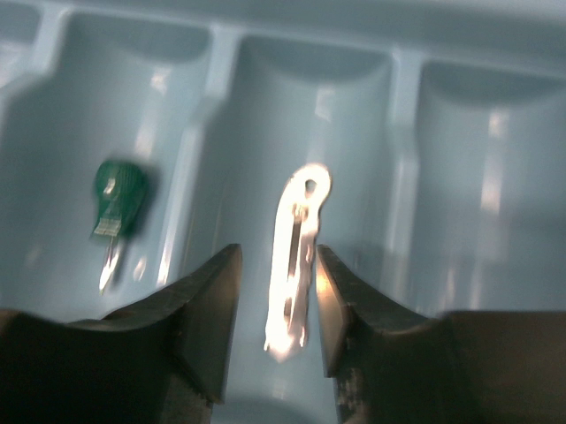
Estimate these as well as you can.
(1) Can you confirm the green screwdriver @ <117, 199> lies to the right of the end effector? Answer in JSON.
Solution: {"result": false}
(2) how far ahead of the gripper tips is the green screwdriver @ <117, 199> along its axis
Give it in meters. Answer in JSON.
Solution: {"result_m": 0.077}
